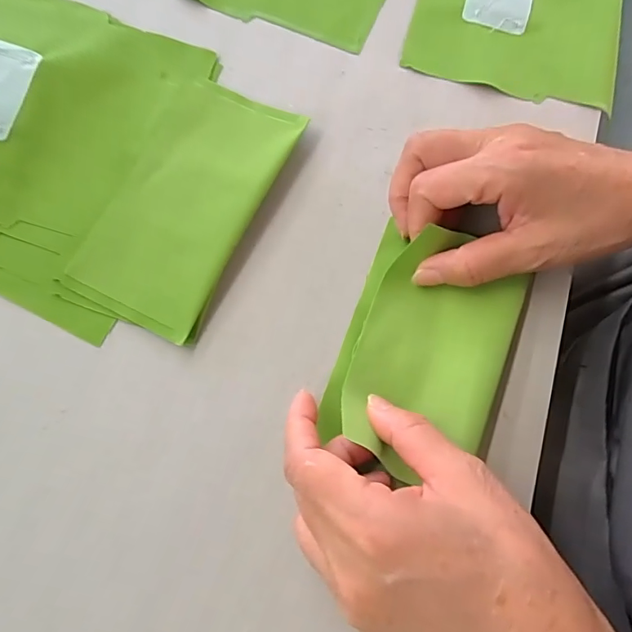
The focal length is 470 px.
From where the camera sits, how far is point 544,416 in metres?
0.26

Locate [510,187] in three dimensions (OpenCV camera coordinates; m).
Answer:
(0.091, -0.060, 0.219)

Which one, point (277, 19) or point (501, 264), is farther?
point (277, 19)

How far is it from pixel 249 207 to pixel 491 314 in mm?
148

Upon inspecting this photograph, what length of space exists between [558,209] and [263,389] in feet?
0.56

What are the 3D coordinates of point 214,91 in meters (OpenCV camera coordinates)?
(-0.063, -0.140, 0.291)

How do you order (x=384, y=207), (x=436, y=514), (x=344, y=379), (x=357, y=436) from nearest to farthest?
(x=436, y=514) < (x=357, y=436) < (x=344, y=379) < (x=384, y=207)

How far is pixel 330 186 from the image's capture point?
281 millimetres

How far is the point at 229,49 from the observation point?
29.8 centimetres

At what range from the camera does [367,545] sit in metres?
0.17

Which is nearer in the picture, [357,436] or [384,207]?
[357,436]

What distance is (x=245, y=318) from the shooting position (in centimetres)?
26.1

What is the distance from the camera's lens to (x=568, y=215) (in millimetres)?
221

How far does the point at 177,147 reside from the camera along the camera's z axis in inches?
11.00

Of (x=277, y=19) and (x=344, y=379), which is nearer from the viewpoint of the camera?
(x=344, y=379)

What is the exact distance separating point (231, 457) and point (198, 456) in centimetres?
1.8

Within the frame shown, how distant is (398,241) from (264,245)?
77 mm

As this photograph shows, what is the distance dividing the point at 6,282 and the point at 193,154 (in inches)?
5.01

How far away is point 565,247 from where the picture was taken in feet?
0.75

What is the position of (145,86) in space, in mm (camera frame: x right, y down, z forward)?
(-105, -141, 289)

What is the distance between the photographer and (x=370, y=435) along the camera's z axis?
0.752 feet

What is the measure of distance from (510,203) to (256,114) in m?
0.16

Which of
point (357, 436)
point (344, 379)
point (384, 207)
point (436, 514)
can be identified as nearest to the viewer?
point (436, 514)
